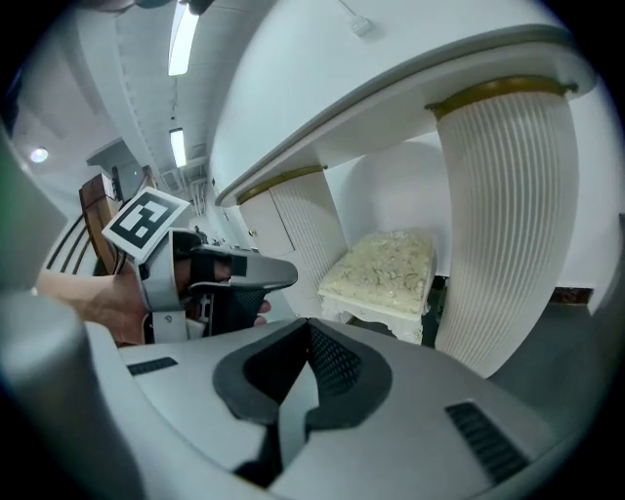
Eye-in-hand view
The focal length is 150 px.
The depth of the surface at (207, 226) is 4490 mm.
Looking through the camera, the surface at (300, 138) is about 235 mm away.
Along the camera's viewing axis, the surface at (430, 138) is 395 mm out.
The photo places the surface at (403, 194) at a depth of 584 mm.
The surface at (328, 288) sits 360 mm from the camera.
